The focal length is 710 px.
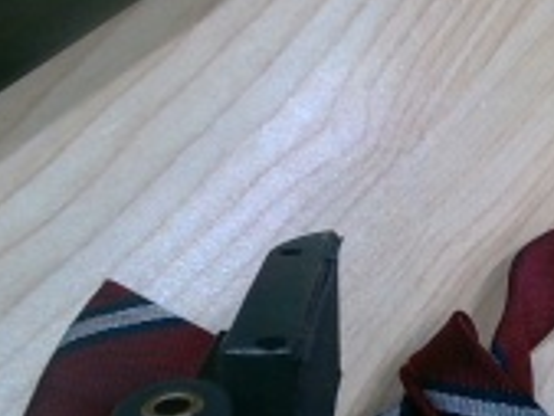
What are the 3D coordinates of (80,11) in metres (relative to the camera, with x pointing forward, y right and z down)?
(0.162, -0.041, -0.041)

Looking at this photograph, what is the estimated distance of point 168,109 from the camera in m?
0.16

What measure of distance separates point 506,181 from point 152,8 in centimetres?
8.9

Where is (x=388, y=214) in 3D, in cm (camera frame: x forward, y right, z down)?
(14.4, 2.3, 0.1)

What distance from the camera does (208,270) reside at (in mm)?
139

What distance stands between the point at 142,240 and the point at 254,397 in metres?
0.07

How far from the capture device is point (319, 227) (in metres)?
0.14

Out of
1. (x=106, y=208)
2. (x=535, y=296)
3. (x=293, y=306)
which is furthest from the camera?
(x=106, y=208)

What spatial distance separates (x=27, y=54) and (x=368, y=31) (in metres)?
0.07

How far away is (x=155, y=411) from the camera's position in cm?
7.1

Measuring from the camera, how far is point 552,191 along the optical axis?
146mm

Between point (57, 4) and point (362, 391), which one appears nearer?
point (362, 391)

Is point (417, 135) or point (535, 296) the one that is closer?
point (535, 296)

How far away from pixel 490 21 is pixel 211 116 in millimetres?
72

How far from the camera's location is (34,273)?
5.50 inches

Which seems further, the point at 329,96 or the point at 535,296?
the point at 329,96

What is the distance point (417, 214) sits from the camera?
0.14 meters

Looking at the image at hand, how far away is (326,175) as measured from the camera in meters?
0.15

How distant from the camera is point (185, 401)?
0.237 ft

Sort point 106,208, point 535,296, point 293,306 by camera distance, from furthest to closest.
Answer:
point 106,208, point 535,296, point 293,306

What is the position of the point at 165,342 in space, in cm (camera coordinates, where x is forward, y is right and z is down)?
(10.6, -1.6, 2.0)

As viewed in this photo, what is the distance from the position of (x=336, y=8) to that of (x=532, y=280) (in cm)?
8.3
